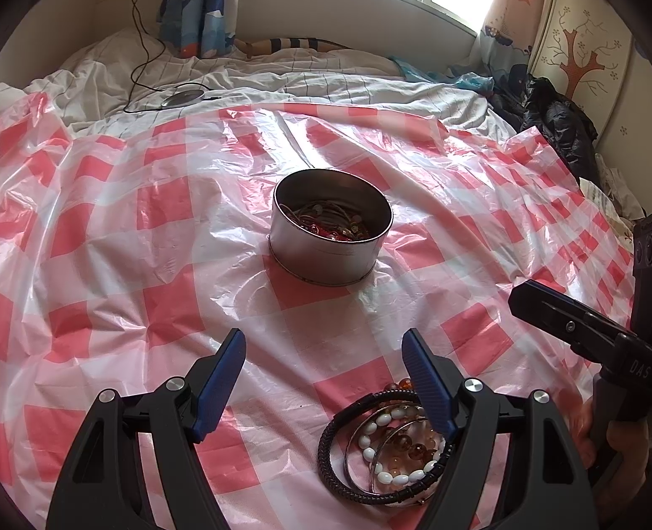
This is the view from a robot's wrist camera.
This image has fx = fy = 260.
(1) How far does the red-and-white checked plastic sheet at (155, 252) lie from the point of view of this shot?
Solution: 185 millimeters.
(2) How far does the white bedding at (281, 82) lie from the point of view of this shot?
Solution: 549 millimeters.
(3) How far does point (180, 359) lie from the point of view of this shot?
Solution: 148 millimeters.
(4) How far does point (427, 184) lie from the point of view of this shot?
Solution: 330 millimeters.
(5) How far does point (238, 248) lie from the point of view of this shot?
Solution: 203 millimeters.
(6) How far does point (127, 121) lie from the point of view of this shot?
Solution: 343 millimeters.
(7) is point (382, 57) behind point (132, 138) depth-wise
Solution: Yes.
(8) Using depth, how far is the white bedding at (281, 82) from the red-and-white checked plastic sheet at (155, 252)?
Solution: 594 millimeters.
